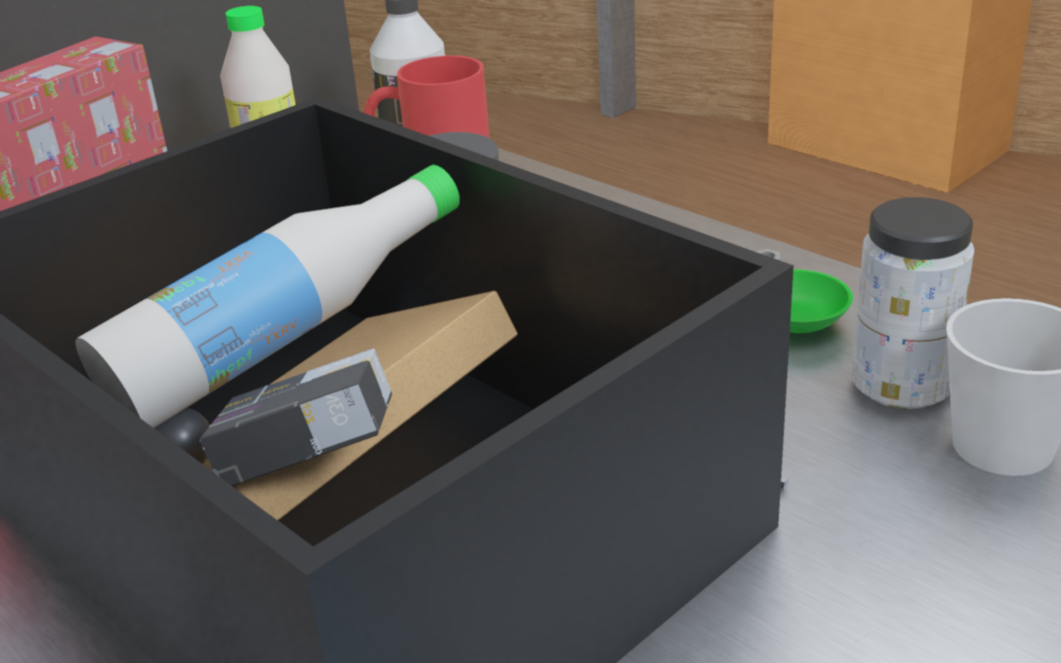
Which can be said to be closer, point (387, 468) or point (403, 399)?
point (403, 399)

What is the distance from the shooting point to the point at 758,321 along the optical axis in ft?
1.992

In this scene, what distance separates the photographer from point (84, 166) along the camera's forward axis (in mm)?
943

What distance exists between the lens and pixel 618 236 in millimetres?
682

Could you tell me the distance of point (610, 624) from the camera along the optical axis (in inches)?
23.78

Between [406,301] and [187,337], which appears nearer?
[187,337]

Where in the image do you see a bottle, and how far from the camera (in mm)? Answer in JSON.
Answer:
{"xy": [254, 299], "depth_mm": 649}

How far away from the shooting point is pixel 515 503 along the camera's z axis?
0.515 meters

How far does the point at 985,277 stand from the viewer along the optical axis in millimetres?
2598

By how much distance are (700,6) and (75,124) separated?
2.619 meters

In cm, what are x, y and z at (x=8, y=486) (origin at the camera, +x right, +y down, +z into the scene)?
(-30.4, 9.0, 71.4)

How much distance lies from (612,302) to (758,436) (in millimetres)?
119

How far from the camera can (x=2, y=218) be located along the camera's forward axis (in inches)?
28.36

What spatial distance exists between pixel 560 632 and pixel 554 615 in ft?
0.046

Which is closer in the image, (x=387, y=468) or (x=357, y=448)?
(x=357, y=448)

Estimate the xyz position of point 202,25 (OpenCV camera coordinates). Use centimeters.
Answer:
(-31.8, -29.7, 119.0)

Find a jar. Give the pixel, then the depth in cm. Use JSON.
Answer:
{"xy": [910, 299], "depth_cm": 74.5}

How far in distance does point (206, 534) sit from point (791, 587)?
321 millimetres

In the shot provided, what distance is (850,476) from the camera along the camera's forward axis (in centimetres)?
73.7
